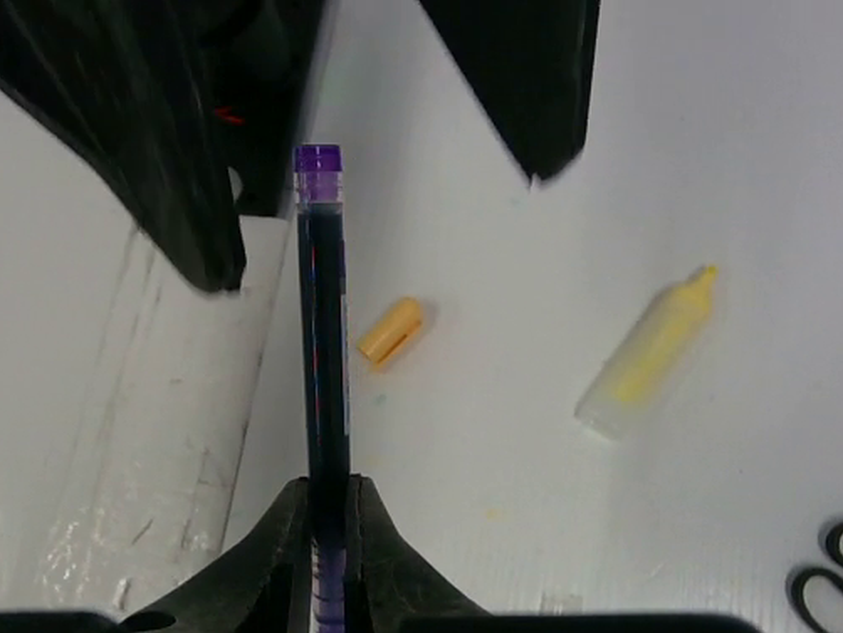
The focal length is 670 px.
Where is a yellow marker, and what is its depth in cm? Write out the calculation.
Location: (647, 355)
Edge pixels: (596, 428), (715, 268)
Span in pixels = √((715 − 596)² + (428 − 268)²) = 199 px
Real span ≈ 10.3 cm
Distance = focal length × real span ÷ span in pixels = 670 × 10.3 ÷ 199 = 34.7 cm
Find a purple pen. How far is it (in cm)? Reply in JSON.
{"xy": [319, 301], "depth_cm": 13.2}
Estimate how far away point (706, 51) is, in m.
0.362
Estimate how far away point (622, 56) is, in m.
0.374
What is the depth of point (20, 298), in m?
0.440
